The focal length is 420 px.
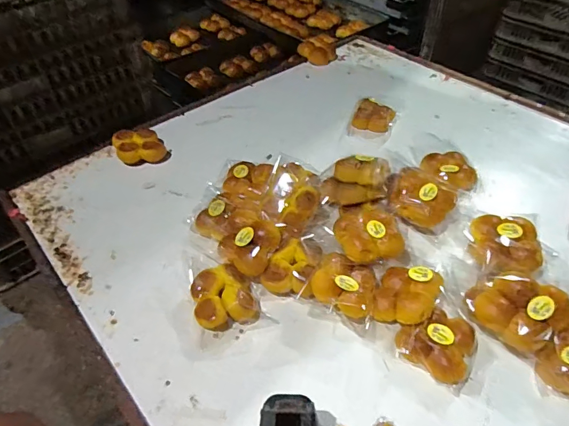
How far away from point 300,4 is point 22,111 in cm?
123.9

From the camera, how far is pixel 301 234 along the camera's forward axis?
0.787 metres

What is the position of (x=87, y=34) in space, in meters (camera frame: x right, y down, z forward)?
(-0.437, -0.394, 0.919)

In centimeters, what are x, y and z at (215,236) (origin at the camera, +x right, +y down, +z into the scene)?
(-13.6, 4.7, 82.6)

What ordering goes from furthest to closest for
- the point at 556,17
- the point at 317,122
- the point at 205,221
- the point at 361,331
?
1. the point at 556,17
2. the point at 317,122
3. the point at 205,221
4. the point at 361,331

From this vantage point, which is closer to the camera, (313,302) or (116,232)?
(313,302)

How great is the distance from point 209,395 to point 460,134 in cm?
83.9

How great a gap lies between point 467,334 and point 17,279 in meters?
1.054

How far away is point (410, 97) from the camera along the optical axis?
1.127 meters

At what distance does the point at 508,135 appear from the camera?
1058mm

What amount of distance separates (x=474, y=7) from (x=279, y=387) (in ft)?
4.827

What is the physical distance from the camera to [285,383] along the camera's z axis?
25.44 inches

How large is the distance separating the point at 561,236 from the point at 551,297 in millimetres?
265

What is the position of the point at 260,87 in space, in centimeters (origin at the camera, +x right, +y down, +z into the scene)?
(-7.2, -37.5, 124.8)

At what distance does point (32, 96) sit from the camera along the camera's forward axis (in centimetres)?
90.9

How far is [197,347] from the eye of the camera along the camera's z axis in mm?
690

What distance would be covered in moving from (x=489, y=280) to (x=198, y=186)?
0.622 metres

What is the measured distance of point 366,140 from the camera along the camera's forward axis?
104.7cm

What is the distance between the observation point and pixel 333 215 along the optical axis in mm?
838

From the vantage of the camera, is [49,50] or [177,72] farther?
[177,72]

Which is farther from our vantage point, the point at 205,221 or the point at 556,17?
the point at 556,17

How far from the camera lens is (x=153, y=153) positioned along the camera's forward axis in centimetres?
100.5

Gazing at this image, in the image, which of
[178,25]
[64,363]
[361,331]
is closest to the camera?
[361,331]
